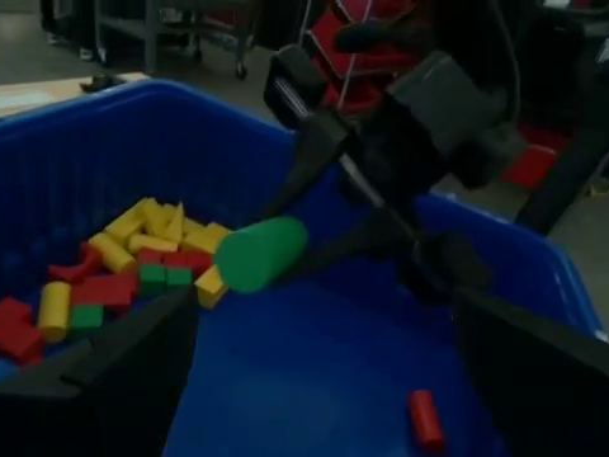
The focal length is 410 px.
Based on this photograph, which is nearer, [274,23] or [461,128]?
[461,128]

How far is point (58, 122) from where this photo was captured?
15.56 inches

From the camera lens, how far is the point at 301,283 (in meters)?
0.61

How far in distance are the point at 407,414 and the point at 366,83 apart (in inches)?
116.98

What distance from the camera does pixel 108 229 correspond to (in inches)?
20.78

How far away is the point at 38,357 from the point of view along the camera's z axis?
0.40m

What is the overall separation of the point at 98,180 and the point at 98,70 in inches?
126.96

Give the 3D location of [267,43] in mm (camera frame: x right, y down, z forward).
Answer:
(-413, -2026, 4497)

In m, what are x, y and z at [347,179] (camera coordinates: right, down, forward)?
(0.027, -0.031, 0.265)

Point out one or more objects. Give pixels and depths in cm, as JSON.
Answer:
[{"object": "lone red block", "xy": [424, 419], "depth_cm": 44.9}, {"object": "green cylinder block", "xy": [259, 254], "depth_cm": 20.6}]

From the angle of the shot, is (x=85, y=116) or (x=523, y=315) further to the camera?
(x=85, y=116)

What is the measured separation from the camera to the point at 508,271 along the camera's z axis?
0.49m

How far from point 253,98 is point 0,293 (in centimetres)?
321.6

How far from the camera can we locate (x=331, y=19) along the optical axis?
2.72 m

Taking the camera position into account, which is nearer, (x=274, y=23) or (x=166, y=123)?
(x=166, y=123)

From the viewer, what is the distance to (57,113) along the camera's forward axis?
0.40 metres

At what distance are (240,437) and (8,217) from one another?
12.21 inches

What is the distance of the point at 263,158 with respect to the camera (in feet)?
1.74
